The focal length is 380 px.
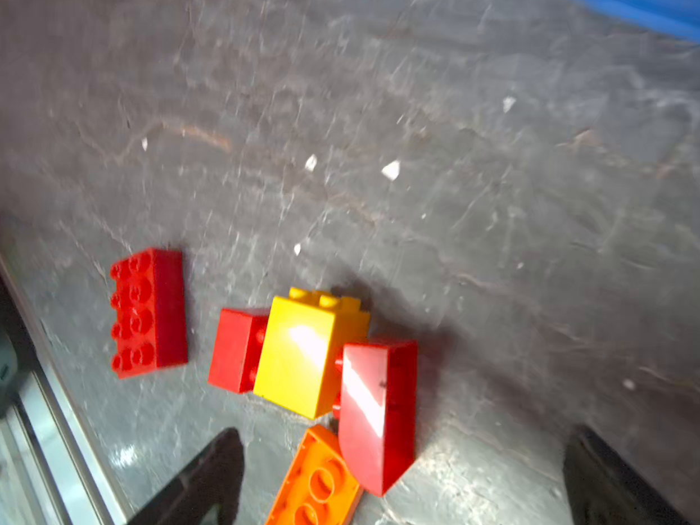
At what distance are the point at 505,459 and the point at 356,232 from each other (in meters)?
0.11

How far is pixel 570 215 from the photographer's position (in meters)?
0.14

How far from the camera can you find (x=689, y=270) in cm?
11.7

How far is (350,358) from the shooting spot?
0.15 metres

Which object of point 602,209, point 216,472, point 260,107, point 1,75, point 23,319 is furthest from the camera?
point 1,75

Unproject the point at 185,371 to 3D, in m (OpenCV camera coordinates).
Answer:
(-0.092, 0.057, 0.235)

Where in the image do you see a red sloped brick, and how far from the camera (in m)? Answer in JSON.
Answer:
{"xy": [378, 411], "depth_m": 0.139}

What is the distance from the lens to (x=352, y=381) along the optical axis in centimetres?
14.5

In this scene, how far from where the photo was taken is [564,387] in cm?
13.5

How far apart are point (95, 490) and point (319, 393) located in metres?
0.20

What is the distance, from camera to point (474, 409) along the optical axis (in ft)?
0.49

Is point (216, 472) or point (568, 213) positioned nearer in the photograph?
point (216, 472)

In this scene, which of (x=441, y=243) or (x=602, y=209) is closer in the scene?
(x=602, y=209)

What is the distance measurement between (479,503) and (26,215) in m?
0.39

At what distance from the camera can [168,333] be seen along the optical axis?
0.748 feet

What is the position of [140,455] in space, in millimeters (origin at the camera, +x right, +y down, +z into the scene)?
(-119, 104, 245)

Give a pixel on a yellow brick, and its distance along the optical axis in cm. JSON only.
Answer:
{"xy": [310, 356], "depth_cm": 15.5}

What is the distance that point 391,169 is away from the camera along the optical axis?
0.593 ft

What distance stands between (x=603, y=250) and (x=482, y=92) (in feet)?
0.27

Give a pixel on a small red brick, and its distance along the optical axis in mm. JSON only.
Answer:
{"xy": [236, 349], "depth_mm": 175}
